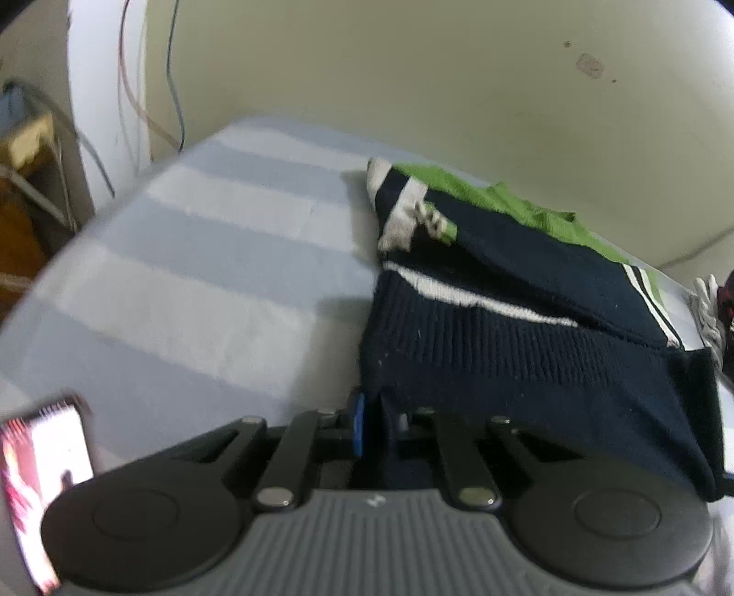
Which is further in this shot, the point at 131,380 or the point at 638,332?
the point at 638,332

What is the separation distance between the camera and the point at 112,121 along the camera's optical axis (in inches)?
12.13

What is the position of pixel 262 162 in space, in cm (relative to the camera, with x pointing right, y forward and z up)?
(-11.5, 31.2, 15.5)

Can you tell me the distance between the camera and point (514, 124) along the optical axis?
0.357 meters

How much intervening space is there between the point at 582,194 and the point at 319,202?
1.242ft

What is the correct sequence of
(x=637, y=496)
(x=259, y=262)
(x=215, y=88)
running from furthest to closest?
(x=215, y=88)
(x=259, y=262)
(x=637, y=496)

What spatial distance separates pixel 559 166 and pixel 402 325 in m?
0.373

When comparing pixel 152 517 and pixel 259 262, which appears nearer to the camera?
pixel 152 517

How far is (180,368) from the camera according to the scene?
0.536 ft

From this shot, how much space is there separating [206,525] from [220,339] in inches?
5.80

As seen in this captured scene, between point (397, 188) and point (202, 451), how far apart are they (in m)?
0.272

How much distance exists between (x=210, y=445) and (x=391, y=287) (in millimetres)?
148

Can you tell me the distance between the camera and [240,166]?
0.299 meters

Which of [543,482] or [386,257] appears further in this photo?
[386,257]

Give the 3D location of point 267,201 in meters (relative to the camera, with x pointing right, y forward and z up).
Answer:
(-0.092, 0.272, 0.096)

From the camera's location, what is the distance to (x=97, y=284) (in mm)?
175

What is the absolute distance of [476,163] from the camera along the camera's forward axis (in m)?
0.410

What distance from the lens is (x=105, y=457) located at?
0.393ft

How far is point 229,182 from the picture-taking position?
0.913 ft

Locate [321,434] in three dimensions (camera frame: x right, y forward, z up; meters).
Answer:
(-0.015, 0.091, -0.034)

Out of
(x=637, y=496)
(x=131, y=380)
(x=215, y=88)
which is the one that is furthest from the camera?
(x=215, y=88)

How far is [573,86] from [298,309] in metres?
0.414

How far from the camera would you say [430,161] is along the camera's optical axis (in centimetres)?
41.4
